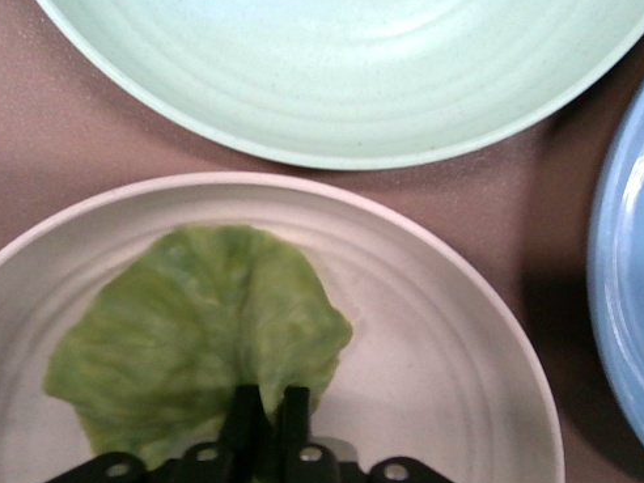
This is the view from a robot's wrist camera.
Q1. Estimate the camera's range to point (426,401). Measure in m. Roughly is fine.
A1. Approx. 0.16 m.

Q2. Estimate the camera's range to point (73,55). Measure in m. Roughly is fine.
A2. Approx. 0.15 m.

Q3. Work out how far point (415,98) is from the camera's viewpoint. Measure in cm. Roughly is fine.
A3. Approx. 15 cm.

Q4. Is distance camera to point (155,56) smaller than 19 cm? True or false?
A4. True.

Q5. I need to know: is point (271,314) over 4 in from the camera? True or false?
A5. True.

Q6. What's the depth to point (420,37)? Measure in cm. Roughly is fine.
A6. Approx. 15 cm.

